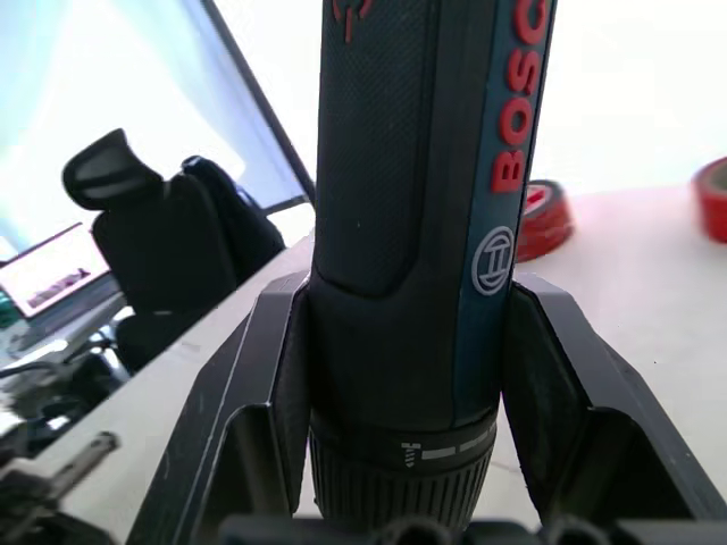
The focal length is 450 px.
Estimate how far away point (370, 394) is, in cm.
7.7
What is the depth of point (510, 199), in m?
0.07
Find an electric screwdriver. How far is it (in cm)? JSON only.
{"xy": [433, 82], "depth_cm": 5.9}
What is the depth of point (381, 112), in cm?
6.3
